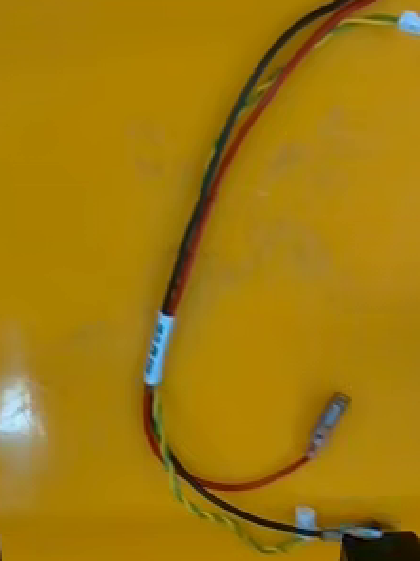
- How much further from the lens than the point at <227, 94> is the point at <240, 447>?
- Approximately 5.1 centimetres
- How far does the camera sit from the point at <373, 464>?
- Approximately 23.6 centimetres
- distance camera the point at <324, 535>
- Approximately 24.9 centimetres
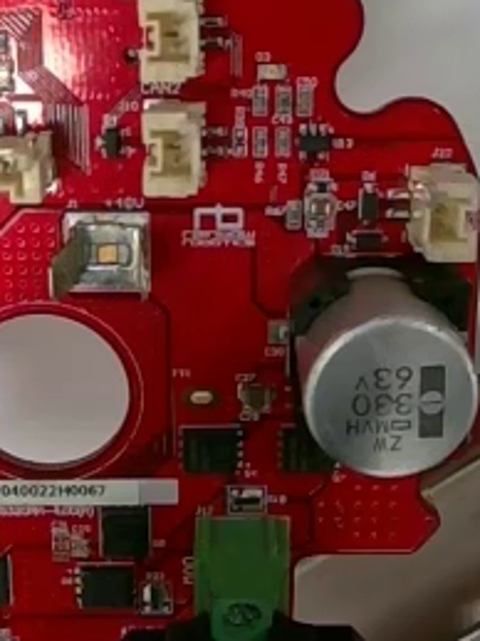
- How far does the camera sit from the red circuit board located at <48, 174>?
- Approximately 9.8 centimetres
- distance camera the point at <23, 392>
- Approximately 10.9 centimetres
